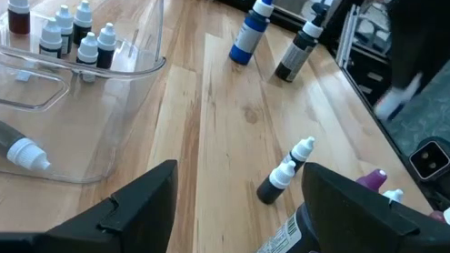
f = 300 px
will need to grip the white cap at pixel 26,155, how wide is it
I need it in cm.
1.6
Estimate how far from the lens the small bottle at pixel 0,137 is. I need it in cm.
19.0
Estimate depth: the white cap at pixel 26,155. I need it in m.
0.191
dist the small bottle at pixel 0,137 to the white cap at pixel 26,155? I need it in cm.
2.0
